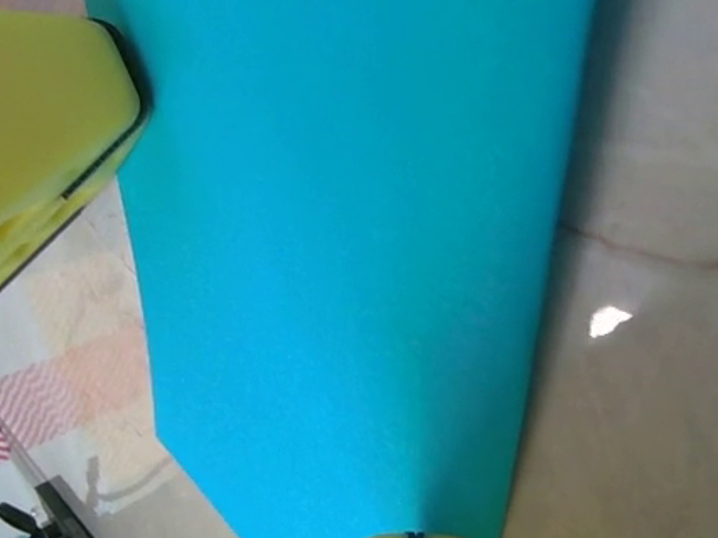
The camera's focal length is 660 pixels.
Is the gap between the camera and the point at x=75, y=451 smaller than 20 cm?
No.
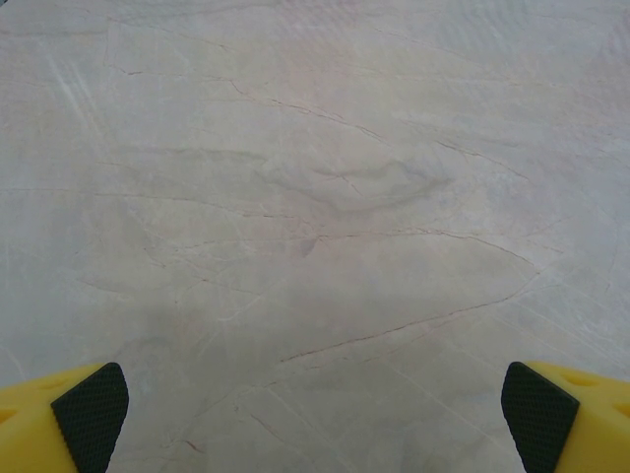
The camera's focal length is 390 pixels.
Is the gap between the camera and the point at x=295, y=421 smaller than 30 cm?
Yes.
